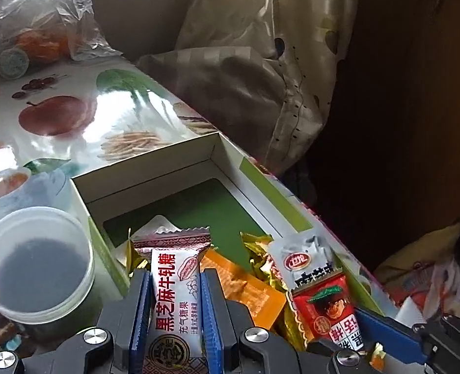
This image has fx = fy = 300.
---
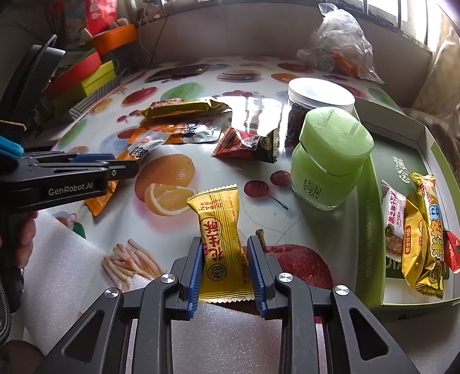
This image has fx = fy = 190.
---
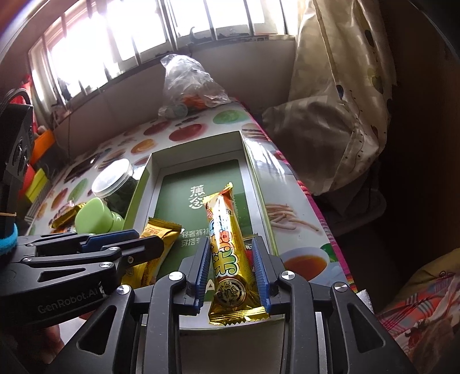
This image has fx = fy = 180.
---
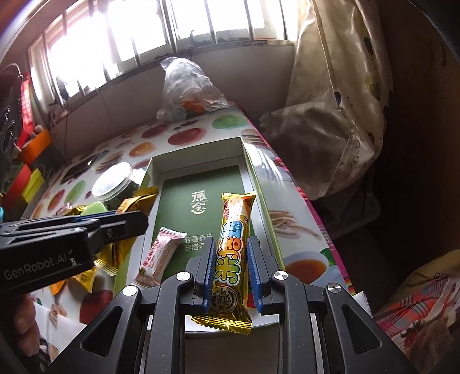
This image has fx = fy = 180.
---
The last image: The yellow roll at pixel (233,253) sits 114 mm from the camera.
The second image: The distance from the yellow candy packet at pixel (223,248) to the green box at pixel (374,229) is 101 mm.
